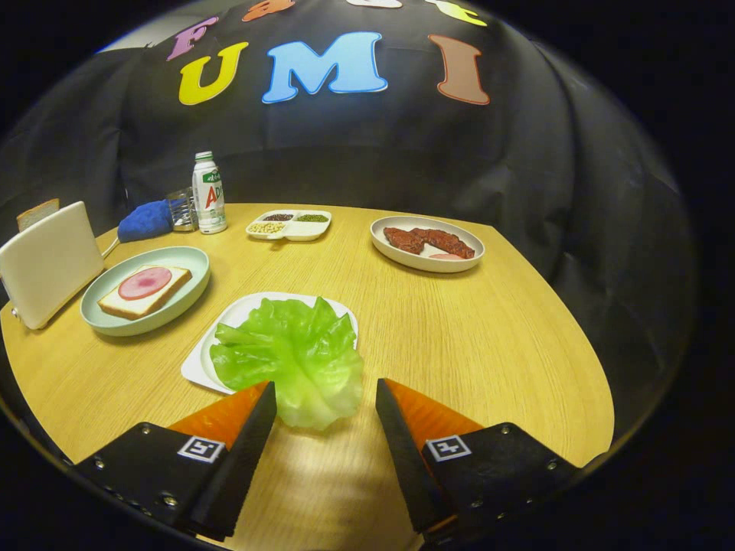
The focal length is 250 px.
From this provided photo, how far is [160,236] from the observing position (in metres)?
0.45

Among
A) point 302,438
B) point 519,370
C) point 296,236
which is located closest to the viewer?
point 302,438

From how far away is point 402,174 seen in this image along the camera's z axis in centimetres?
58.2

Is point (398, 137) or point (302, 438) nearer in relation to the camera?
point (302, 438)

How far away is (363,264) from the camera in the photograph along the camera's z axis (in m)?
0.36

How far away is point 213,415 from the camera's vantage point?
8.3 centimetres

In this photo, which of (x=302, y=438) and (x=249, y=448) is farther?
(x=302, y=438)

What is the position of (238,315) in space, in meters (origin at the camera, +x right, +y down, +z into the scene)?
(-0.130, 0.047, 0.227)

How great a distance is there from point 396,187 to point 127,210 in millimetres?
1229

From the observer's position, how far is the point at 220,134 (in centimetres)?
59.3

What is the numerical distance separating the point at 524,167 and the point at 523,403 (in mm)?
624

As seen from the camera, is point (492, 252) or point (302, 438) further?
point (492, 252)

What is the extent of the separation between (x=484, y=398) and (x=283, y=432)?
16.6 cm

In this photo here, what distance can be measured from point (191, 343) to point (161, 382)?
0.192 ft

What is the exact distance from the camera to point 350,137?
54.9cm

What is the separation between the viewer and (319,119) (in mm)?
535

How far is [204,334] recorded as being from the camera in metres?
0.19

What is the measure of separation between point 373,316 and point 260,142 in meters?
0.68

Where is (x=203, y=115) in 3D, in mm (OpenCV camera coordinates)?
(-535, -665, 552)

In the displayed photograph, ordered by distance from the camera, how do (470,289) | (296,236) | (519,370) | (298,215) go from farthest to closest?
(298,215) → (296,236) → (470,289) → (519,370)

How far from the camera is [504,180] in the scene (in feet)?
1.76

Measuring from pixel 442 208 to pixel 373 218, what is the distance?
7.55 inches

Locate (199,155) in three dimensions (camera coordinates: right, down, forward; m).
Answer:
(-0.330, -0.292, 0.372)
